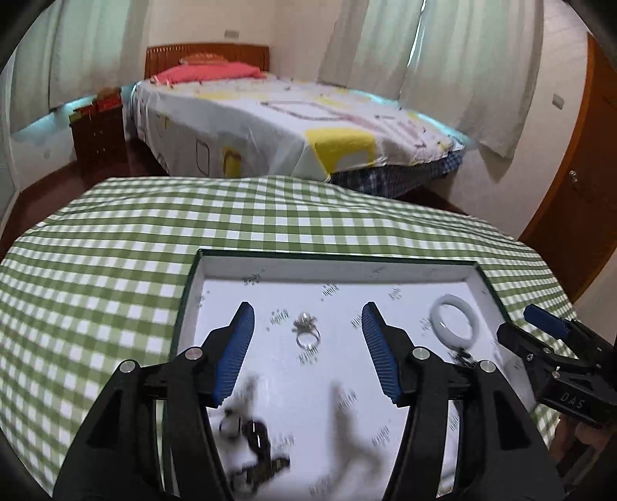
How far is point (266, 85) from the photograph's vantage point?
1138mm

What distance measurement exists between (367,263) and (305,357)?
0.109m

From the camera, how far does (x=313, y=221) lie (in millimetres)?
305

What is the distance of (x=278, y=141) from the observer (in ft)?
1.382

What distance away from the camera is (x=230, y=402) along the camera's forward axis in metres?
0.137

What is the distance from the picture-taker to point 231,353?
8.0cm

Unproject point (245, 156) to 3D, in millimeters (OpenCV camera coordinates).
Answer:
(-147, -211, 501)

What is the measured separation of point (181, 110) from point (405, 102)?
1463mm

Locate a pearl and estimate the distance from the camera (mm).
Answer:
(306, 335), 191 mm

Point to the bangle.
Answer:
(451, 321)

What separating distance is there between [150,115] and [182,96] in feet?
1.608

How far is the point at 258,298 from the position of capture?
21.0cm

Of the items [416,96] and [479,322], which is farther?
[416,96]

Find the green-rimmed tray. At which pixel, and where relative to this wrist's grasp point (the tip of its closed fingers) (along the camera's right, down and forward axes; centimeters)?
(331, 258), offset (2.1, -2.6, 9.2)

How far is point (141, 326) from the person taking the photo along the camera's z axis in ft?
0.532

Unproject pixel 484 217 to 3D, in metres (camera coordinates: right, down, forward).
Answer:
(1.253, -0.227, 1.356)

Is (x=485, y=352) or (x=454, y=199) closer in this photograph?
(x=485, y=352)

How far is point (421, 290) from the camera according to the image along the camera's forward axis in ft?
0.823

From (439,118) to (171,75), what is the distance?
1.955 m

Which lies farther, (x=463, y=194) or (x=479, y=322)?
(x=463, y=194)
